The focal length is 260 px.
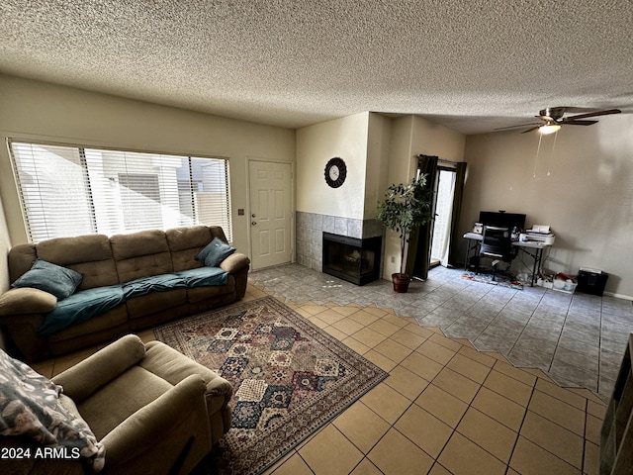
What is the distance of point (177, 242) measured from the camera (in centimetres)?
341

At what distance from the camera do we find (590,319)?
3143mm

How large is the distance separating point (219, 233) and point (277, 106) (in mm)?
1927

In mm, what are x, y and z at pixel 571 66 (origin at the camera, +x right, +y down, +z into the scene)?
(1994, -1336, 2037)

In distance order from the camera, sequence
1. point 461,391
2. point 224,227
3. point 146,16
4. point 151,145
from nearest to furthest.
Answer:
1. point 146,16
2. point 461,391
3. point 151,145
4. point 224,227

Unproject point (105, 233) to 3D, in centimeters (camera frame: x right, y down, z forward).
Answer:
(-264, -6, 325)

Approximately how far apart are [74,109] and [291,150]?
2.96 meters

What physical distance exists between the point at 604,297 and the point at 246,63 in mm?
5559

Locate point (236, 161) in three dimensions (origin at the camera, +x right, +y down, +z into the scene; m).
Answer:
(-1.28, -1.22, 4.18)

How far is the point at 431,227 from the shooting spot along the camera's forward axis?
172 inches

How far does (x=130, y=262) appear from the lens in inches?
121

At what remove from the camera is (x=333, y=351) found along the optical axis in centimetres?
242

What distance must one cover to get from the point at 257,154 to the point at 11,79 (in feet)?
8.92

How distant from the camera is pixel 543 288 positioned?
4117mm

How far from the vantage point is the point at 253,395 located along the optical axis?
1914 mm

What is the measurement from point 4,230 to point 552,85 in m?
5.43

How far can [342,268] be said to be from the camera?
4414 millimetres

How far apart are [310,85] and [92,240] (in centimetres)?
291

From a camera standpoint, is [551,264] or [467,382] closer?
[467,382]

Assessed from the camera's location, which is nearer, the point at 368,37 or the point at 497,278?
the point at 368,37

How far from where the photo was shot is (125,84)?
2.72 meters

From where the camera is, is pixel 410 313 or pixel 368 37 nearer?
pixel 368 37

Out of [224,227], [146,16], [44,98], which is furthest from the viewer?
[224,227]
